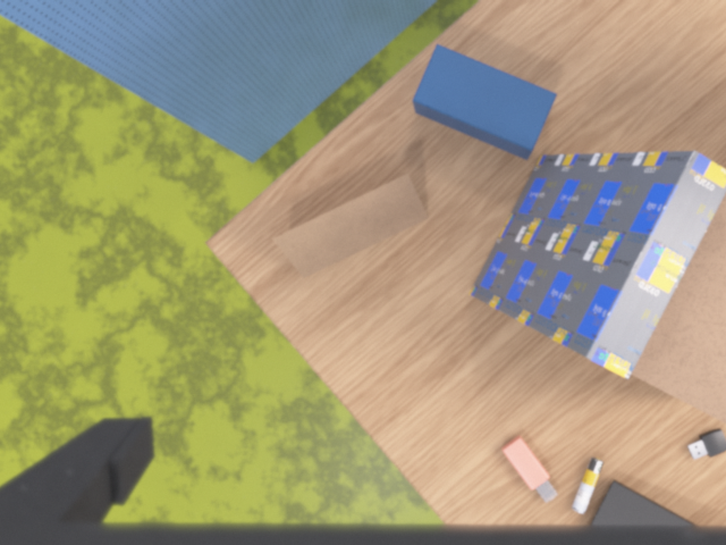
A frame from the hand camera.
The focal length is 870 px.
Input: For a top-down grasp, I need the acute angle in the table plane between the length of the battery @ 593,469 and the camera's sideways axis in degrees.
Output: Approximately 69 deg
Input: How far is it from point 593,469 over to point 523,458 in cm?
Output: Approximately 5.6 centimetres
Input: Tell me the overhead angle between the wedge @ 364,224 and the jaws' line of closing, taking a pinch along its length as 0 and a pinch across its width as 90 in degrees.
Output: Approximately 26 deg
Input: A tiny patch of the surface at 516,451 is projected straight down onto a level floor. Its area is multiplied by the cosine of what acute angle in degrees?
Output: Approximately 2 deg
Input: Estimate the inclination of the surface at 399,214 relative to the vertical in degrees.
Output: Approximately 30 deg
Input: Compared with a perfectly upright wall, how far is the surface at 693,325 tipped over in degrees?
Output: Approximately 90 deg
